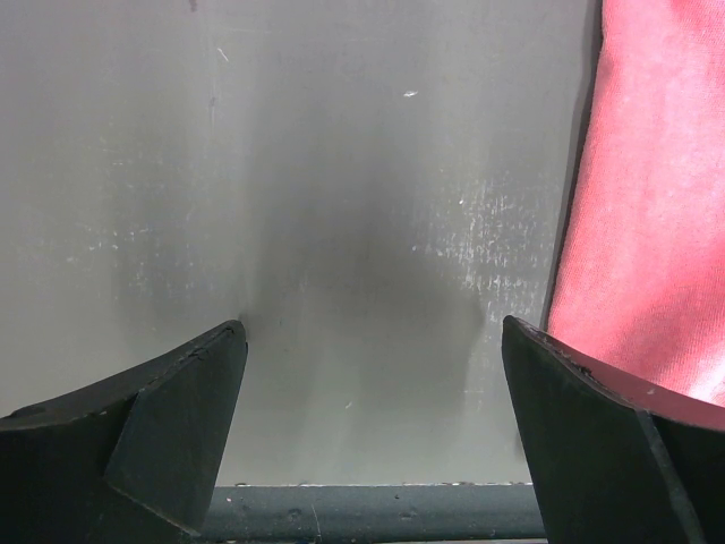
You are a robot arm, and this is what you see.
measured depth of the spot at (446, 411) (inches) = 6.6
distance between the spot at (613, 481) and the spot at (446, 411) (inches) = 3.5
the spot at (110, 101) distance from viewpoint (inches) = 5.4
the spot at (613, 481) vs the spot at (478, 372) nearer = spot at (613, 481)
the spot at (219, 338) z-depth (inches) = 5.0
